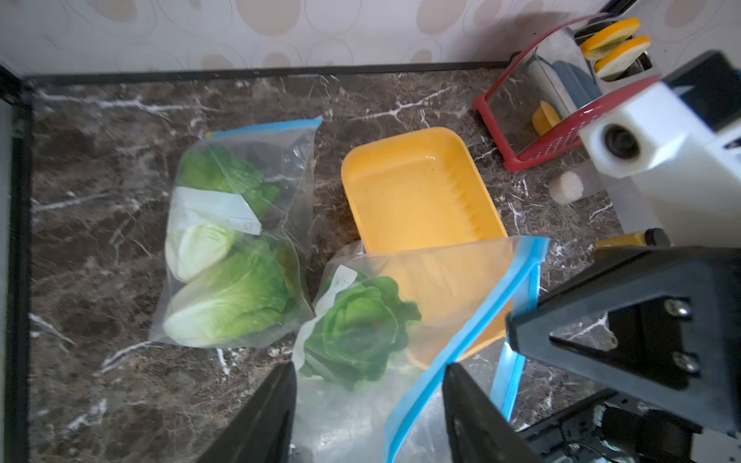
* **the yellow tray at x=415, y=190 distance along gripper axis:** 43 cm.
* **lateral correction for the yellow tray:** Right.
